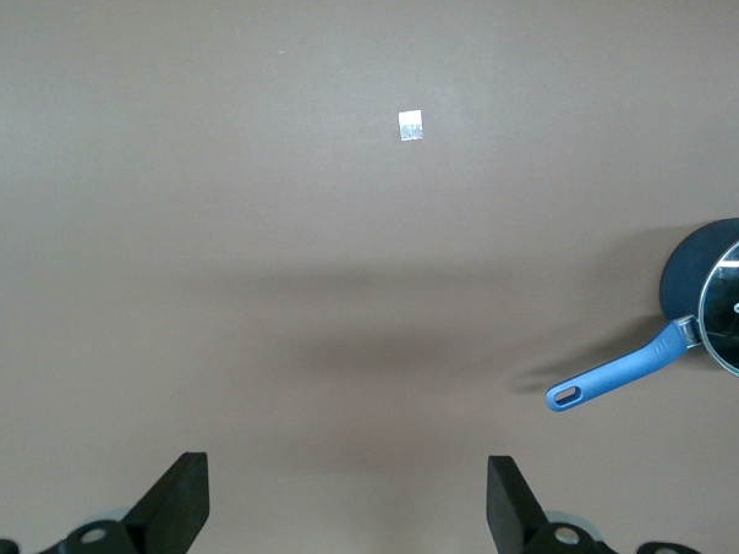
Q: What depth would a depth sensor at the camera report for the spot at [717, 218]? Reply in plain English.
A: The distance from the camera to the spot at [717, 218] is 53.0 centimeters.
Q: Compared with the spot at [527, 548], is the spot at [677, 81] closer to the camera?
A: Nope.
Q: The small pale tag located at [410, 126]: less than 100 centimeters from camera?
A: Yep.
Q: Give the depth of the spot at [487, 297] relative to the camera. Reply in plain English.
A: The camera is separated from the spot at [487, 297] by 56.2 centimeters.
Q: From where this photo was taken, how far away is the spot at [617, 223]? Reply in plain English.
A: The distance from the camera to the spot at [617, 223] is 53.7 centimeters.
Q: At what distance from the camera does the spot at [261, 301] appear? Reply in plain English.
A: The depth of the spot at [261, 301] is 57.0 centimeters.
